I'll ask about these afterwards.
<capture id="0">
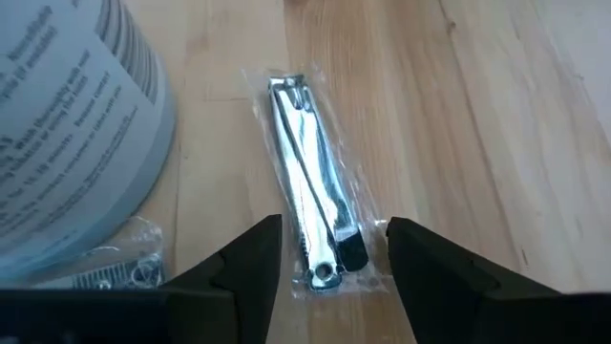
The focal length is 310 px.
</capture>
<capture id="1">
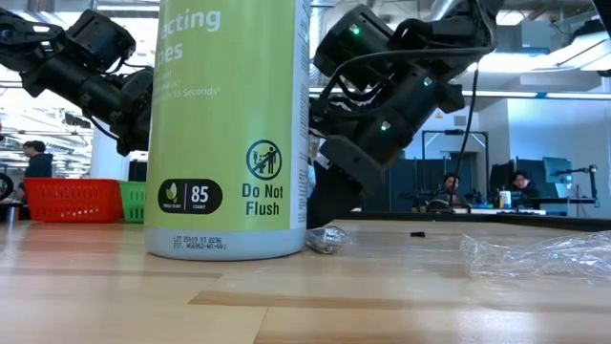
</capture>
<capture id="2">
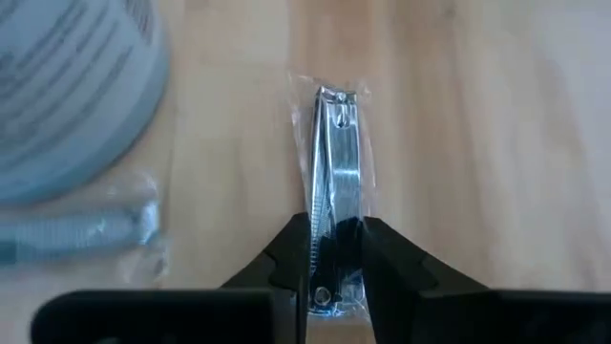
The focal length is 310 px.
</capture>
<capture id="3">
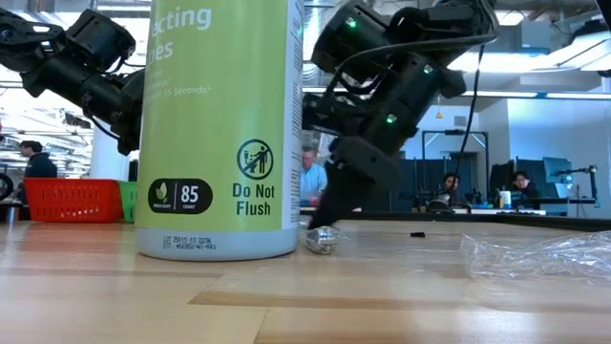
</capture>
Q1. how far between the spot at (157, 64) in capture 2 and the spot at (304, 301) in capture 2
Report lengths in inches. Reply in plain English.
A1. 3.6 in

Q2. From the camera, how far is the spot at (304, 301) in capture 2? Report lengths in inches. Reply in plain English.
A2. Approximately 2.8 in.

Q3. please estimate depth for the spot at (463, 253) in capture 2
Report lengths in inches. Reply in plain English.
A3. I'd say 4.6 in.

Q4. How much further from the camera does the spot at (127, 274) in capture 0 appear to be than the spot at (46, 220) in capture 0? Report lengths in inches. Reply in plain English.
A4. Close to 1.0 in.

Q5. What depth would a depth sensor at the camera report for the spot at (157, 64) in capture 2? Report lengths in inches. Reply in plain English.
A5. Approximately 4.2 in.

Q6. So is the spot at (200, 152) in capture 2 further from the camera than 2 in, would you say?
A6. yep

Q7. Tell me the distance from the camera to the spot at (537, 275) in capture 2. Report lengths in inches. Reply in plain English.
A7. It's about 4.7 in away.

